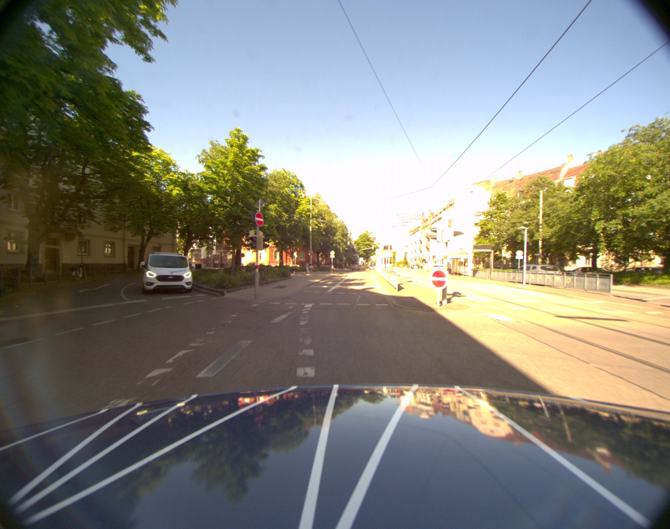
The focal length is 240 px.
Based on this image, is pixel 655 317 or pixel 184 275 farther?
pixel 184 275

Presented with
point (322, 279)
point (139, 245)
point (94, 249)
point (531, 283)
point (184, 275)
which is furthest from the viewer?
point (139, 245)

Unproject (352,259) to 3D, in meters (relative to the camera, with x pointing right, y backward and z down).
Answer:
(4.85, -68.84, -2.12)

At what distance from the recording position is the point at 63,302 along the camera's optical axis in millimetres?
9485

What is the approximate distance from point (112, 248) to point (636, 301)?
144ft

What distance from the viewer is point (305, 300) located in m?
10.9

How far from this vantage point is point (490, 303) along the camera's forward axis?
34.5ft

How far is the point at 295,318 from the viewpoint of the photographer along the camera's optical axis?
727 centimetres

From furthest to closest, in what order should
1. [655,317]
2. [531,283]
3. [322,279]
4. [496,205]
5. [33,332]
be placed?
[496,205]
[322,279]
[531,283]
[655,317]
[33,332]

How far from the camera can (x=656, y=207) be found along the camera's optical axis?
12274mm

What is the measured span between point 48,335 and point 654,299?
85.8ft

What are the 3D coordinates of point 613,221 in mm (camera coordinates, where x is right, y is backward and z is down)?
(23108, -19631, -3773)

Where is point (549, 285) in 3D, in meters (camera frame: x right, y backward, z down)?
(13.20, -14.59, 1.11)

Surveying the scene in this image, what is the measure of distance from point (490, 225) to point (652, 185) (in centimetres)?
2438

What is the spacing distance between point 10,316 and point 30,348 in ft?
14.6

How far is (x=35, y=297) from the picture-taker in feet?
34.9

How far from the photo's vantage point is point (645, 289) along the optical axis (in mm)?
16431

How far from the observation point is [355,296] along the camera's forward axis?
41.5 feet

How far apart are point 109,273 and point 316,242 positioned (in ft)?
81.5

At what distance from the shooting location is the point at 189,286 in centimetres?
1166

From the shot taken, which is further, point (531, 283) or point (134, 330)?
point (531, 283)

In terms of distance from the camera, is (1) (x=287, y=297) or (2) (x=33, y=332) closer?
(2) (x=33, y=332)

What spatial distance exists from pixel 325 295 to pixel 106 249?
29.3 metres
